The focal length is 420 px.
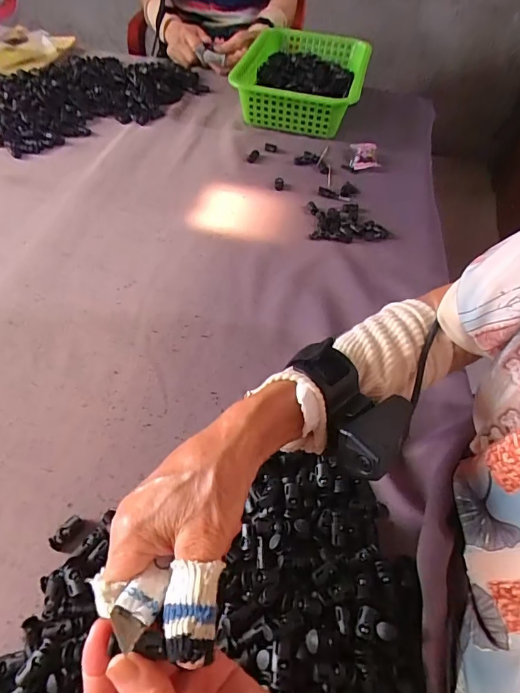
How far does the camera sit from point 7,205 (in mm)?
589

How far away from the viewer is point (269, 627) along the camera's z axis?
11.03 inches

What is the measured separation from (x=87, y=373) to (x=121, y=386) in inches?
1.52

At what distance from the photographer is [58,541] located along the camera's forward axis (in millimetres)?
329

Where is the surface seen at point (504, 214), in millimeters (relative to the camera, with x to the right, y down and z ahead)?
(826, -447, 1418)

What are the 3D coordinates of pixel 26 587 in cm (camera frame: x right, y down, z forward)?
(-17.6, 18.2, 31.7)

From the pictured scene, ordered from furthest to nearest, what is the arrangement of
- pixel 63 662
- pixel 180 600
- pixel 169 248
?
pixel 169 248
pixel 63 662
pixel 180 600

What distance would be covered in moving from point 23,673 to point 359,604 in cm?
22.8

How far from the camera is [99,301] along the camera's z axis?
490 millimetres

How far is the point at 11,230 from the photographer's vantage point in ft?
1.842

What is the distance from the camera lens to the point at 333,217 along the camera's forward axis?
23.30 inches

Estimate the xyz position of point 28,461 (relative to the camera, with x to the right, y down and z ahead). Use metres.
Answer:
(-0.207, 0.102, 0.374)

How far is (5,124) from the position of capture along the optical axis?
0.703m

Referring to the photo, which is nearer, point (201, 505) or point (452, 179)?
point (201, 505)

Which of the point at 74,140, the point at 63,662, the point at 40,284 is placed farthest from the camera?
the point at 74,140

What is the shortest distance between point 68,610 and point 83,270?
36.5 cm

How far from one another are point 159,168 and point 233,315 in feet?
1.037

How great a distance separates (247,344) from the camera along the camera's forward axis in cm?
46.8

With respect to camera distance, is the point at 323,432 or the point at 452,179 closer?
the point at 323,432

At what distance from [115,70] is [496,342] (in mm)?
849

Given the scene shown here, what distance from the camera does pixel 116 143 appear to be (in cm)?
69.5

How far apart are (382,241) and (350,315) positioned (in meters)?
0.155

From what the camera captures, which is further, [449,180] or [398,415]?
[449,180]
